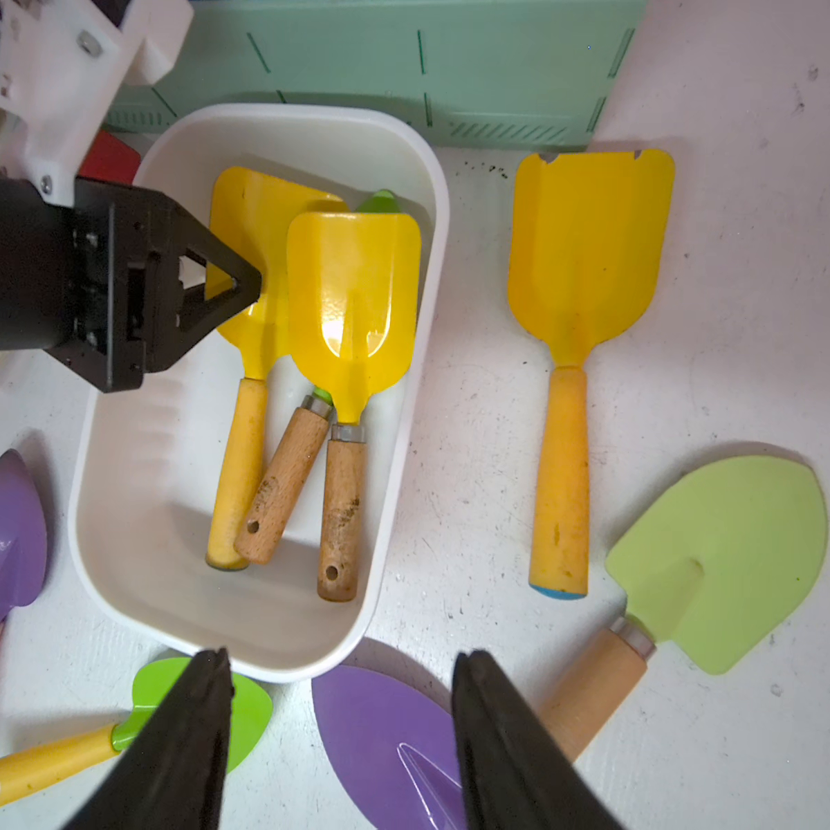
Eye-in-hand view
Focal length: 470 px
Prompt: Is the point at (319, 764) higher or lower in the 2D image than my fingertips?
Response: Lower.

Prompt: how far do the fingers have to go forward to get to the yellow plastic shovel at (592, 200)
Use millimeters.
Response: 198 millimeters forward.

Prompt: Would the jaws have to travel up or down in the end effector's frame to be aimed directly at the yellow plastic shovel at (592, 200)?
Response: Up.

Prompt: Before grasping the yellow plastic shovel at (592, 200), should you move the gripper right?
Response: yes

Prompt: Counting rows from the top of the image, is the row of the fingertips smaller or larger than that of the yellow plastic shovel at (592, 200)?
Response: Larger.

